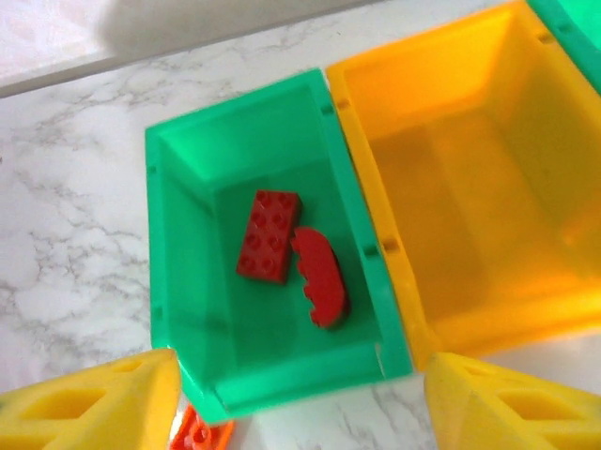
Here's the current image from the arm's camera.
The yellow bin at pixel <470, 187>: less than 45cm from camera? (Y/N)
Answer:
Y
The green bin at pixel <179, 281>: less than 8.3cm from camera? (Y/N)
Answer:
N
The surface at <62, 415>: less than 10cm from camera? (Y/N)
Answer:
Y
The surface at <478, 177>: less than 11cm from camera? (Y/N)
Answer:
N
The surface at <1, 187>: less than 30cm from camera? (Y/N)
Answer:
N
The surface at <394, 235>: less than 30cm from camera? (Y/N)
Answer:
Y
